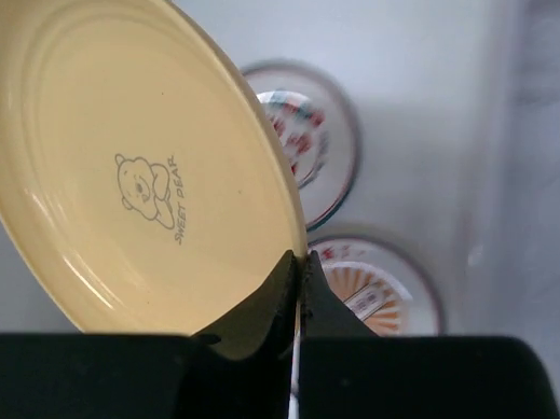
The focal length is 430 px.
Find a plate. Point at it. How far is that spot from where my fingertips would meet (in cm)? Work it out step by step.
Where the fingertips would meet: at (299, 258), depth ≈ 14.9 cm
Plate: at (311, 115), depth ≈ 42.8 cm
Ahead = object depth - fingertip depth = 42.8 - 14.9 = 27.9 cm
Right of the fingertips ≈ 0.0 cm
Down from the fingertips ≈ -11.2 cm
Total distance = √(ahead² + right² + down²) = √(27.9² + 0.0² + (-11.2)²) = 30.1 cm
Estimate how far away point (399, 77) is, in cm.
41.4
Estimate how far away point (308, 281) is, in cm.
11.1
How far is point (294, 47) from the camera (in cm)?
43.7
